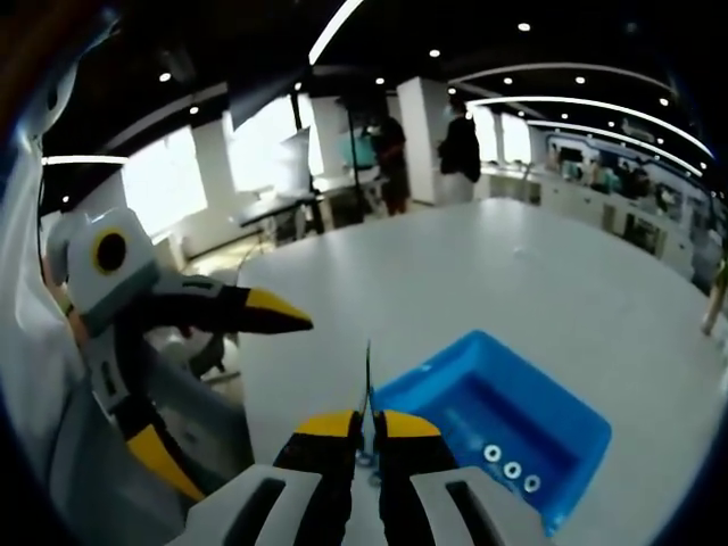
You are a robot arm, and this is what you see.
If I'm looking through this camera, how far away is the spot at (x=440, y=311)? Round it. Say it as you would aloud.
Thirty-three centimetres.
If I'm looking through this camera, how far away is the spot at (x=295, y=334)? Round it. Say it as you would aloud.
Thirty-three centimetres.
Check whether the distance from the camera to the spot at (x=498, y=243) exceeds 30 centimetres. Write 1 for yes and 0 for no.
1
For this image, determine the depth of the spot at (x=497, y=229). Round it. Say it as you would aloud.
Sixty-one centimetres.
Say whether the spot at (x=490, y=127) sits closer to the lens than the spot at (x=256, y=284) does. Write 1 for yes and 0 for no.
0
